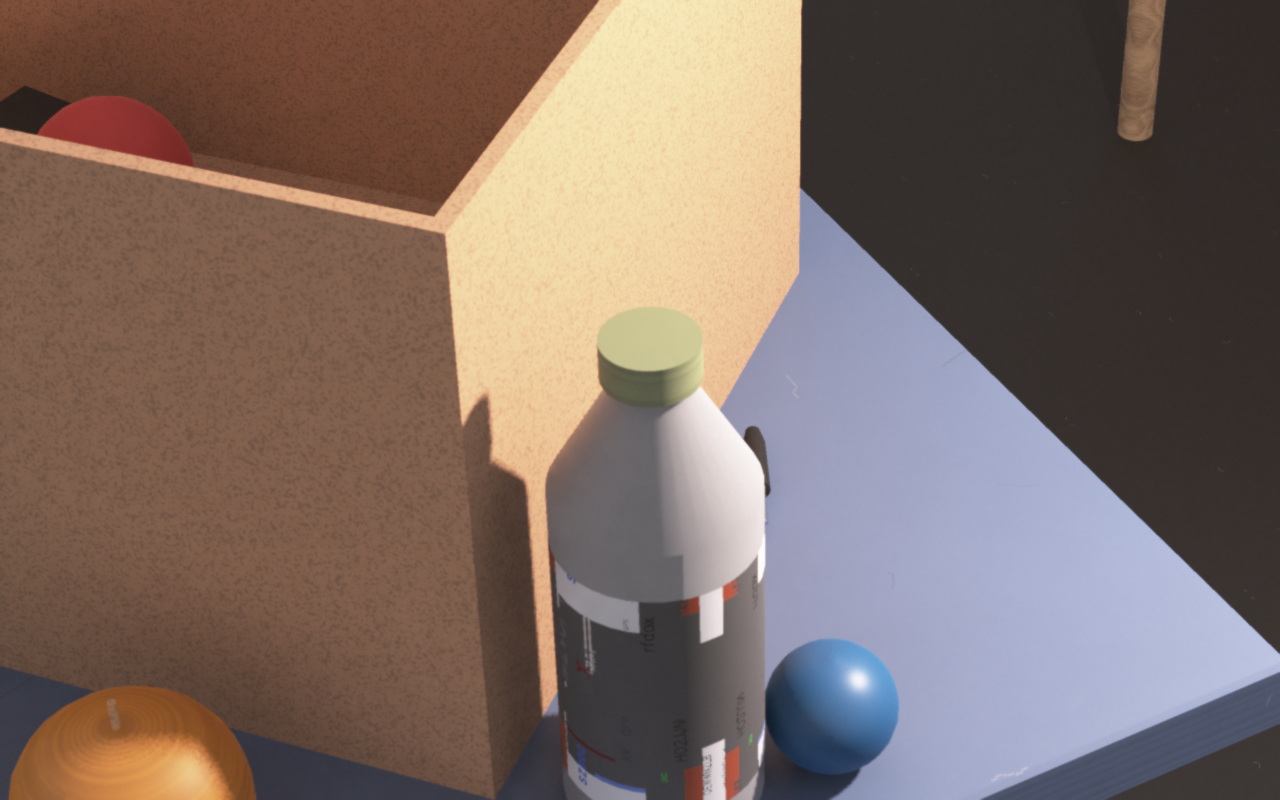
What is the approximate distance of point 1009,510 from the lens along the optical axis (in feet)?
3.28

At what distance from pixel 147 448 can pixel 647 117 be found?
189mm

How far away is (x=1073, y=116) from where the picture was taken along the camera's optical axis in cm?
230.3

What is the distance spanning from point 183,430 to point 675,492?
0.509 feet

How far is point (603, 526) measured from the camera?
80.5 cm

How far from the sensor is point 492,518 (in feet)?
2.76

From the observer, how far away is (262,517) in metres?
0.86

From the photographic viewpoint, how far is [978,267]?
2.15 metres

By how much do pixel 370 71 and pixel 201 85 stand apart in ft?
0.27

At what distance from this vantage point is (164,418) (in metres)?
0.85

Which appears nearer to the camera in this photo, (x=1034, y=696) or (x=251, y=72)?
(x=1034, y=696)

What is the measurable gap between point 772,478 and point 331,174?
26.0cm

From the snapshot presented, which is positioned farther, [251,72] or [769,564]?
[251,72]

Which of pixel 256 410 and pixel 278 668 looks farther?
pixel 278 668

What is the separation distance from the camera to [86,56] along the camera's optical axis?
1.18 m

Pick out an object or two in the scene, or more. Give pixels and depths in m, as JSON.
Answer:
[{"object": "ball", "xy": [831, 706], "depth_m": 0.876}]

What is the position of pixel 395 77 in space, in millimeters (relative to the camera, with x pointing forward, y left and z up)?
(1123, 97, 128)

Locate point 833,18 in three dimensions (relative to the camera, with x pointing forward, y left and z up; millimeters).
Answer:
(2433, -166, 328)
